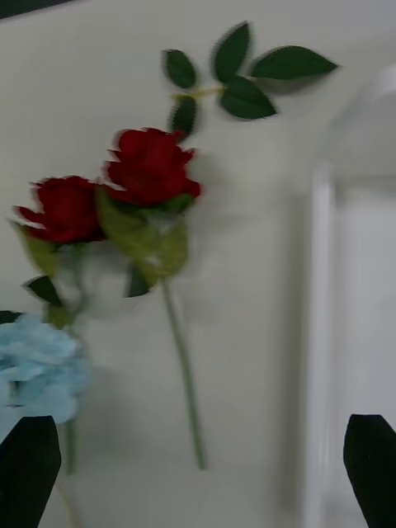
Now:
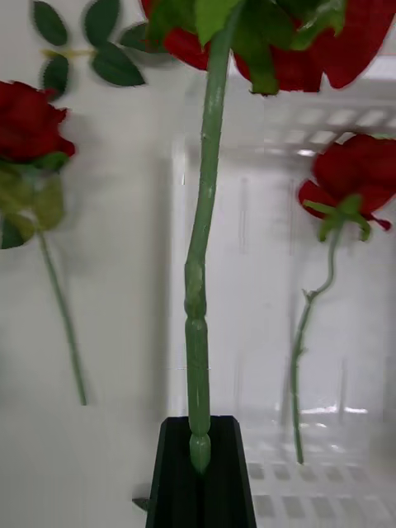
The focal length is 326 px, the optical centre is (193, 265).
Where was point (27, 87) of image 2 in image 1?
[158, 132]
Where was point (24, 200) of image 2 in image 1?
[150, 245]
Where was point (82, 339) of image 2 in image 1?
[200, 394]
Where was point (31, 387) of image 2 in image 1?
[147, 439]
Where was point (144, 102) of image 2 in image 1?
[276, 133]
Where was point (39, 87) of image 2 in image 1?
[167, 130]
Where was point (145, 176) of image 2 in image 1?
[276, 215]
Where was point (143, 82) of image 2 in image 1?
[275, 112]
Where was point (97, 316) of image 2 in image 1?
[218, 370]
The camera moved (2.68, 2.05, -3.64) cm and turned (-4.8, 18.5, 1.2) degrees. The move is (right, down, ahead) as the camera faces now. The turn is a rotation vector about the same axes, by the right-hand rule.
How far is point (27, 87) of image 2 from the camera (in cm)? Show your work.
In image 1: (158, 132)
Lens distortion: small
Corrected for the turn = (158, 132) rotated by (4.8, -18.5, -1.2) degrees = (36, 86)
Shift in x = 36 − 27 = 9 px, too small to triangulate
Depth ≈ 26.1 cm
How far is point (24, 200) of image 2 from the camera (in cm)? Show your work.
In image 1: (150, 245)
Lens distortion: small
Corrected for the turn = (150, 245) rotated by (4.8, -18.5, -1.2) degrees = (32, 216)
Shift in y = 216 − 200 = 16 px
Pixels from centre = 216 − 265 = -49 px
Depth = (focal length × move down − pixels from centre × move ahead) / shift = (326 × 2.05 − (-49) × (-3.64)) / 16 = (668.3 − 178.36) / 16 = 489.94 / 16 = 30.6 cm
